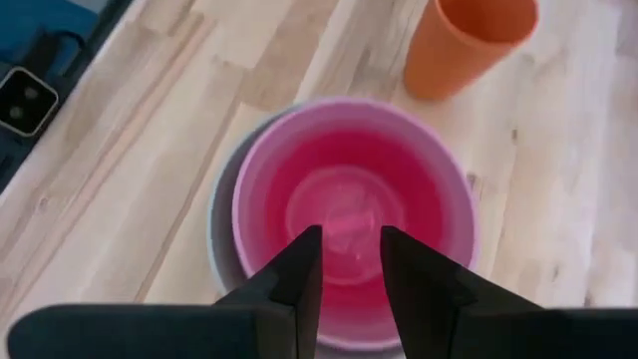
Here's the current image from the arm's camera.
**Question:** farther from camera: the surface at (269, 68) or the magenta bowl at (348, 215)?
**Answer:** The surface at (269, 68) is more distant.

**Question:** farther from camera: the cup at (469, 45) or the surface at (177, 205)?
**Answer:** The surface at (177, 205) is more distant.

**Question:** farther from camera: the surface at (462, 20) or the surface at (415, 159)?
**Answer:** The surface at (462, 20) is more distant.

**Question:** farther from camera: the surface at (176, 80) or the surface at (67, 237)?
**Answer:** The surface at (176, 80) is more distant.

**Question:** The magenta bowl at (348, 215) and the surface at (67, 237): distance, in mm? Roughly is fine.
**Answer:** Approximately 225 mm.

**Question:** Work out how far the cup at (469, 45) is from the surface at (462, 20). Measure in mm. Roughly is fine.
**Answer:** Approximately 86 mm.

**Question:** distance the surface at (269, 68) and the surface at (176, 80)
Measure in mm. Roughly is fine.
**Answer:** Just about 87 mm.

